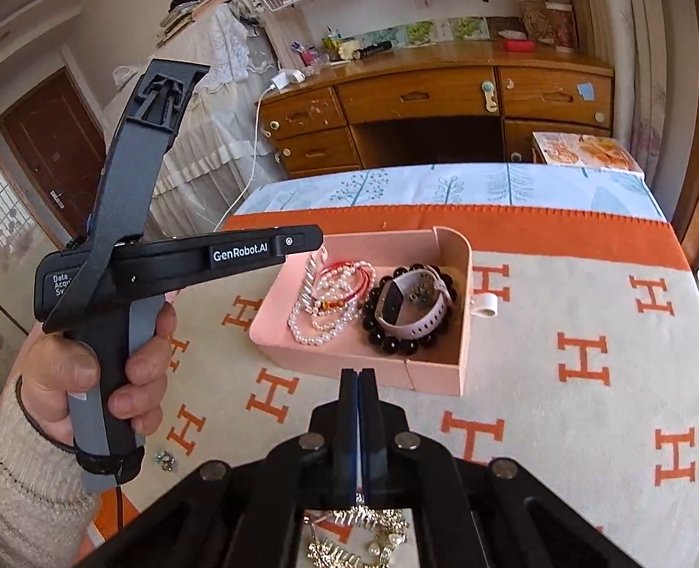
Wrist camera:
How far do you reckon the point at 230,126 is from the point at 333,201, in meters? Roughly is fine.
That's roughly 0.91 meters.

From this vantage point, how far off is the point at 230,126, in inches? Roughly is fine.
42 inches or so.

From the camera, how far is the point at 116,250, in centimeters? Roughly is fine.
I'd estimate 9 centimeters.

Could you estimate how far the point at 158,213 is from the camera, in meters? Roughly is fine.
The point at 158,213 sits about 1.60 meters away.

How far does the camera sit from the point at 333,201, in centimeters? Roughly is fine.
Close to 45 centimeters.

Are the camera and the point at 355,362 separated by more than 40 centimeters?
No

